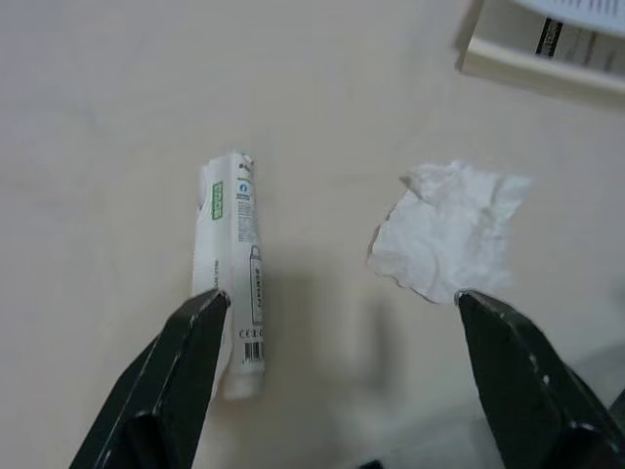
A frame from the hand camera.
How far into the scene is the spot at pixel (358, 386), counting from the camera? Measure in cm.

Approximately 24.2 cm

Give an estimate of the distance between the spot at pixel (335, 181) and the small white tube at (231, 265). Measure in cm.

Approximately 10.1 cm

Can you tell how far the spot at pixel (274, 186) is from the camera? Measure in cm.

Approximately 29.2 cm

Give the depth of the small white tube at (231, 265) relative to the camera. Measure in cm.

Approximately 24.4 cm

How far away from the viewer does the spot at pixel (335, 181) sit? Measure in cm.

Approximately 29.3 cm

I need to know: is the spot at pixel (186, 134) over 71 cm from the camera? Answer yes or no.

No

